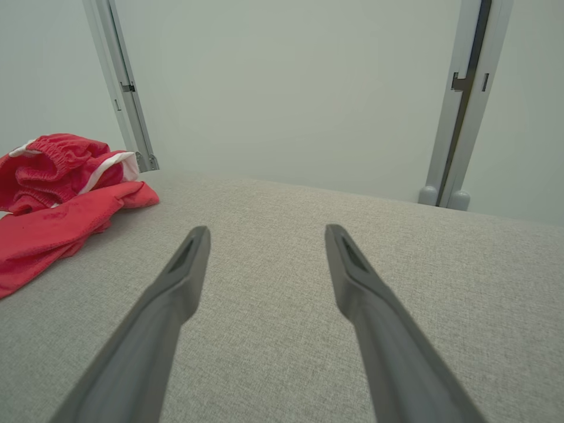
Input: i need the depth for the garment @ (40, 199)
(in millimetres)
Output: Close to 346 mm.
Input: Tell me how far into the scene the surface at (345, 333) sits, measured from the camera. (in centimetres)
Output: Somewhere near 23.4 cm.
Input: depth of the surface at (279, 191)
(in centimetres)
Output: 46.8 cm from the camera.
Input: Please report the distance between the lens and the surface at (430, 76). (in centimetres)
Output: About 64.6 cm.
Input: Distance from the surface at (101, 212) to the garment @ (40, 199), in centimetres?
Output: Estimated: 8.9 cm.
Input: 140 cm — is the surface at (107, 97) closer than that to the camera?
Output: yep
